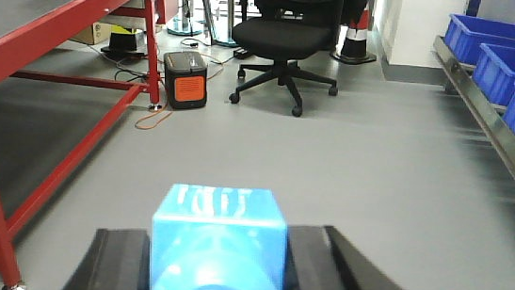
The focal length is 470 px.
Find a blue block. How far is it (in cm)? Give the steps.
Location: (218, 239)
Opposite edges: (150, 271), (282, 277)
Size in pixels = sqrt((282 - 150)^2 + (277 - 271)^2) = 132 px
True size: about 2.7 cm
Depth = focal length * true size / size in pixels = 470 * 2.7 / 132 = 9.6 cm
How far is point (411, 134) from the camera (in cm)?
235.3
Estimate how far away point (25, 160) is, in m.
2.165
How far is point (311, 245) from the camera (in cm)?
9.9
